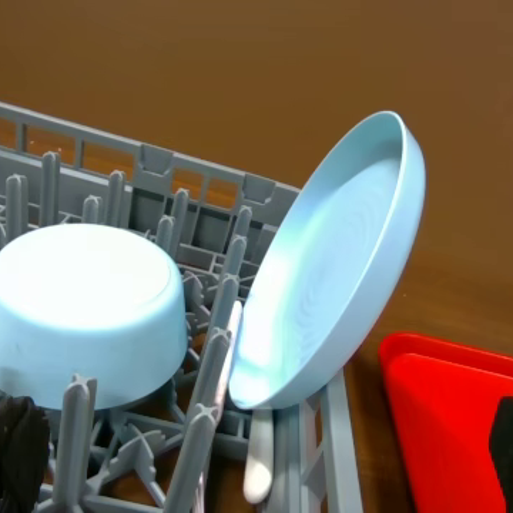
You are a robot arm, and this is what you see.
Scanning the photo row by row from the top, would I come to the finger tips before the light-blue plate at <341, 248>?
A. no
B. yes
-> A
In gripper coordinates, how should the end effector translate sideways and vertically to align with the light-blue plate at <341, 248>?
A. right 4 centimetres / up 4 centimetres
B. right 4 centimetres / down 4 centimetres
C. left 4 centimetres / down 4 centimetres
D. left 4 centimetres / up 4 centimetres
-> B
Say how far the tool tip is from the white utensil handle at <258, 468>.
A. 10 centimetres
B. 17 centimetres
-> B
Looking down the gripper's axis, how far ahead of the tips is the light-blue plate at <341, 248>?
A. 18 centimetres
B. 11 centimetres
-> A
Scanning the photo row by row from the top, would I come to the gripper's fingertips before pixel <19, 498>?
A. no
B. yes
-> B
